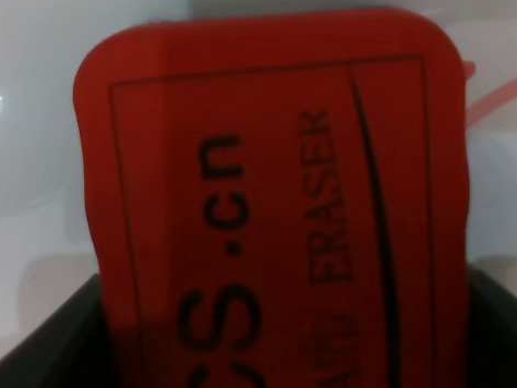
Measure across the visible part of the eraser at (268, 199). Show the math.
True size ~ 4.9 cm
Endpoints: (85, 199), (467, 199)
Size in the image = 467 - 85 = 382 px
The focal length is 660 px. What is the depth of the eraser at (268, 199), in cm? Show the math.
Distance = focal length * true size / size in the image = 660 * 4.9 / 382 = 8.5 cm
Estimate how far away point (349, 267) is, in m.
0.09
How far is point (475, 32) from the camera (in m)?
0.10
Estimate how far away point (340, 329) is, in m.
0.09
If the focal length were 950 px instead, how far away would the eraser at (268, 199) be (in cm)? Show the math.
Distance = focal length * true size / size in the image = 950 * 4.9 / 382 = 12.2 cm
